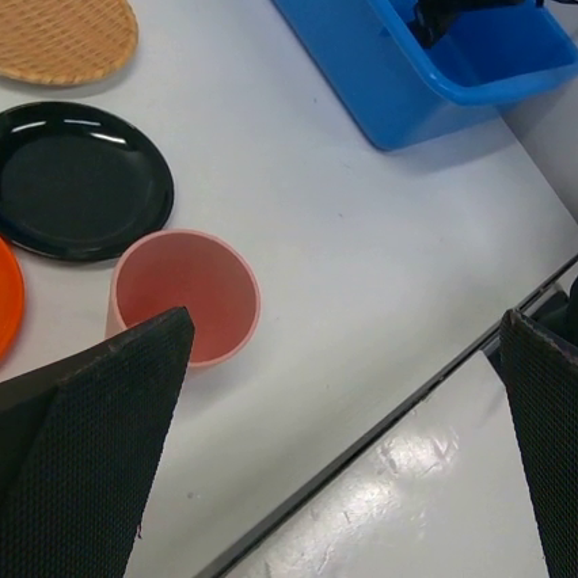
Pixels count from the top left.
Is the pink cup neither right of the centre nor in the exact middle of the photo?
Yes.

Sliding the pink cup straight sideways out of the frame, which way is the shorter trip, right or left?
Left.

